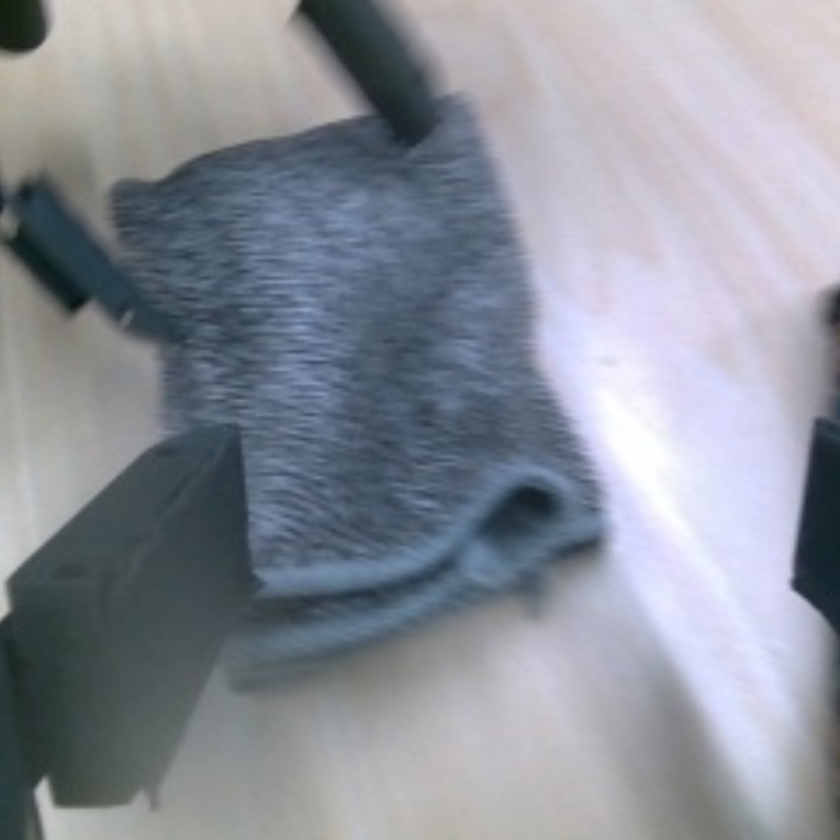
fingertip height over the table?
approximately 6.3 centimetres
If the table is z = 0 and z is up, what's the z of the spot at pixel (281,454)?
approximately 2.0 centimetres
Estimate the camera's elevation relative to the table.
approximately 16.5 centimetres
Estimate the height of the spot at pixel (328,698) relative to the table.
approximately 0.0 centimetres
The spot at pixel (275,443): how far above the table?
approximately 2.0 centimetres
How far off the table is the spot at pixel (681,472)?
approximately 0.0 centimetres
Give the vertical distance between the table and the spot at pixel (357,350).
approximately 1.6 centimetres
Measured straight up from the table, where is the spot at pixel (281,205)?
approximately 2.9 centimetres
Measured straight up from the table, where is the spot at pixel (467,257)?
approximately 1.8 centimetres
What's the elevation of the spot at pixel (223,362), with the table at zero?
approximately 1.9 centimetres
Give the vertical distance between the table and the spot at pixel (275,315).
approximately 2.2 centimetres
